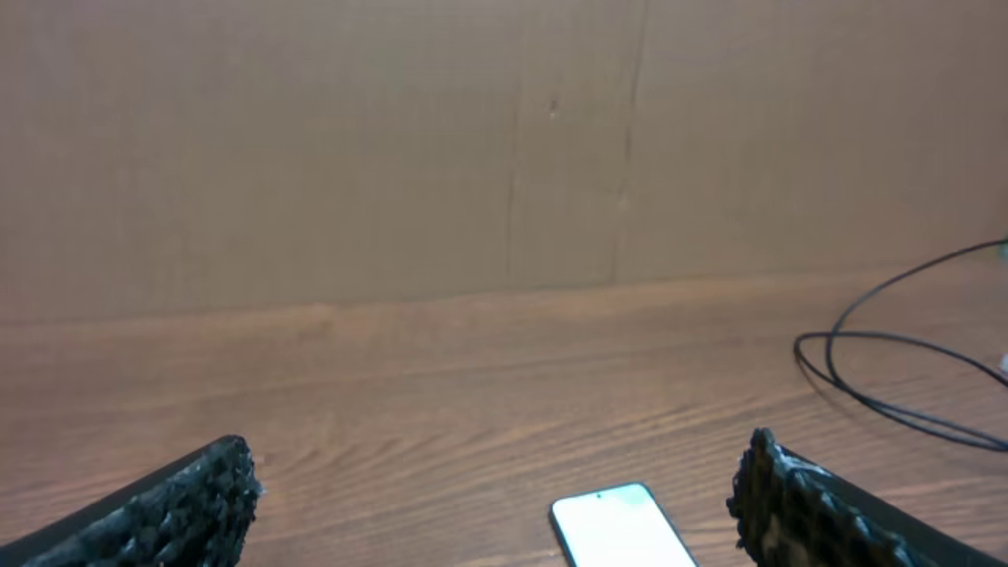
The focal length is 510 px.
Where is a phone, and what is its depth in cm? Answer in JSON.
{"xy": [610, 522], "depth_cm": 34.5}
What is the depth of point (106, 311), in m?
0.584
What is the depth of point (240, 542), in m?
0.092
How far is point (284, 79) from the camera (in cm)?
52.7
